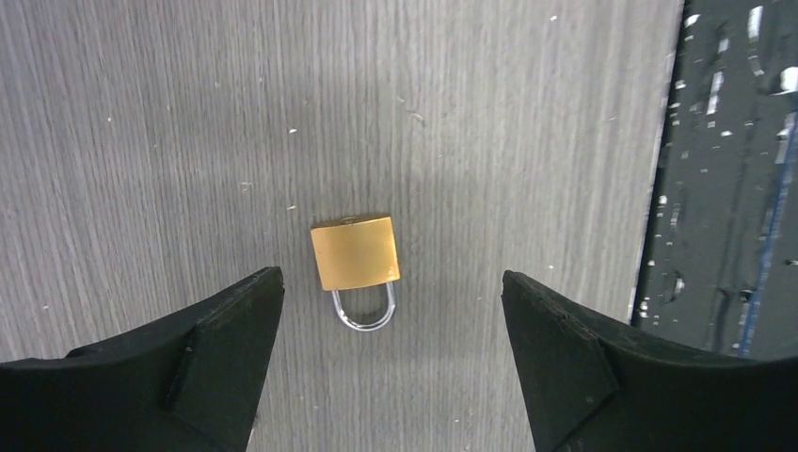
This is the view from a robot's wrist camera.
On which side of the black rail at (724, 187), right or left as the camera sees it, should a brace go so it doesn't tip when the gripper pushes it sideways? Right.
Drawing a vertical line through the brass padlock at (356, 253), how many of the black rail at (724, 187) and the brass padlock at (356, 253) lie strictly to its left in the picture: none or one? None.
